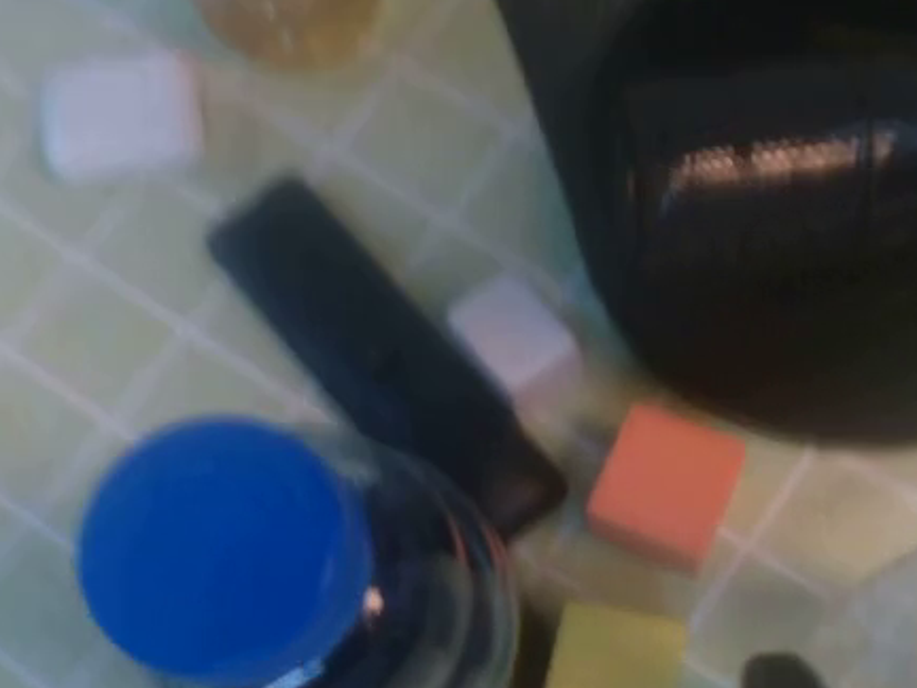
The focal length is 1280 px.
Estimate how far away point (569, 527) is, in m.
0.406
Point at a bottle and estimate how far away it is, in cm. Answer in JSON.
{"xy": [313, 595], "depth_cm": 19.1}
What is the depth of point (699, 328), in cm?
38.9
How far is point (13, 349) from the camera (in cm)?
44.6
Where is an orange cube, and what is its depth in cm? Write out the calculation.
Location: (671, 474)
Edges: (639, 550), (691, 423)
Apparent size = √((691 - 639)² + (550 - 423)²) = 137 px
Actual size ≈ 4.1 cm
Distance from the camera = focal length × actual size / apparent size = 1280 × 4.1 / 137 = 38.3 cm
